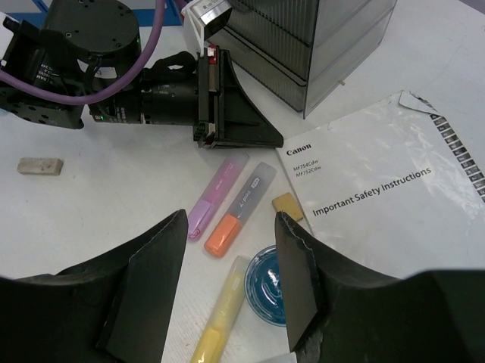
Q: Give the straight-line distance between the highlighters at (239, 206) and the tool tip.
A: roughly 18.1 centimeters
